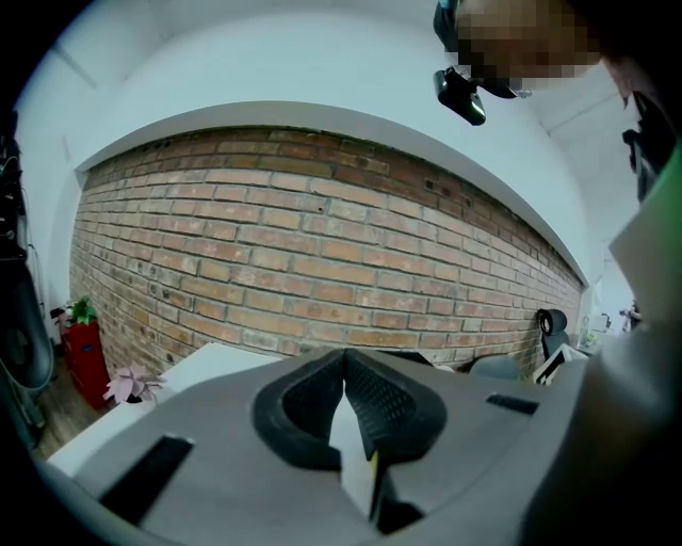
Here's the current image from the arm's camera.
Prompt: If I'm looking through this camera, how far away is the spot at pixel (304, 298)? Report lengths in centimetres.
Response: The camera is 42.2 centimetres from the spot at pixel (304, 298).

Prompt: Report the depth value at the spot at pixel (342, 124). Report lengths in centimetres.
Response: The camera is 34.7 centimetres from the spot at pixel (342, 124).

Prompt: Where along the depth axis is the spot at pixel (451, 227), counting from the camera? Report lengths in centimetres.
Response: Roughly 47.7 centimetres from the viewpoint.

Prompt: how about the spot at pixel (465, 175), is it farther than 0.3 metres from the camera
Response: Yes

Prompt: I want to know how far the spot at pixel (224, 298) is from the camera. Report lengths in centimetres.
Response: It's 39.2 centimetres away.

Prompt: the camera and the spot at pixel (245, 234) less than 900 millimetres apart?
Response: Yes

